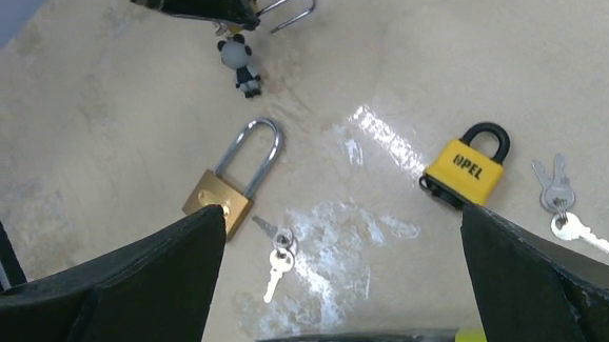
Find the true width of the yellow padlock at (x=462, y=178). Answer in centimeters. Return JSON.
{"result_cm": 4.3}

How long is it, the yellow padlock at (x=462, y=178)? Answer in centimeters. Return JSON.
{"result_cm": 6.9}

Tell which is farther away: the thin silver key at (x=281, y=259) or the yellow padlock at (x=462, y=178). Return JSON.
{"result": "thin silver key"}

How much distance separates the camera from the small brass padlock at (x=212, y=190)? Answer in centimeters. Return JSON.
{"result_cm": 37.0}

